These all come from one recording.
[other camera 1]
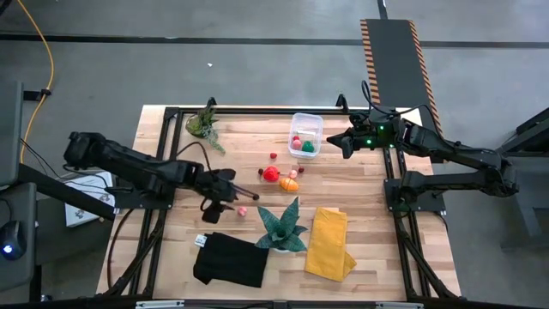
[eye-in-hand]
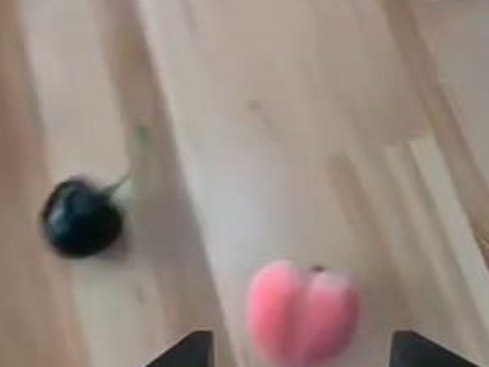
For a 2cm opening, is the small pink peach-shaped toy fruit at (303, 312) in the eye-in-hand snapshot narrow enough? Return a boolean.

false

